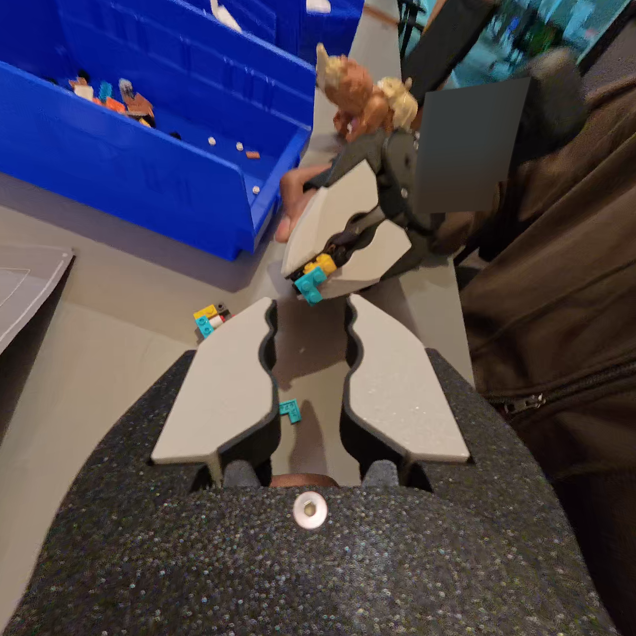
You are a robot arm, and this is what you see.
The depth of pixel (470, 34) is 68.2 centimetres.
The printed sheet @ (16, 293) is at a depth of 18.1 centimetres.
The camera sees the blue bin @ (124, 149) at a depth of 18.2 centimetres.
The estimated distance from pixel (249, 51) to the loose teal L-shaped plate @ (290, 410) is 35.5 centimetres.
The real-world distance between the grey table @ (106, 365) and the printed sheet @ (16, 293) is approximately 7.4 centimetres.
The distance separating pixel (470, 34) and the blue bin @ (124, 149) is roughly 90.2 centimetres.
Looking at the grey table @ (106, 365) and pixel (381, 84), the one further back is pixel (381, 84).
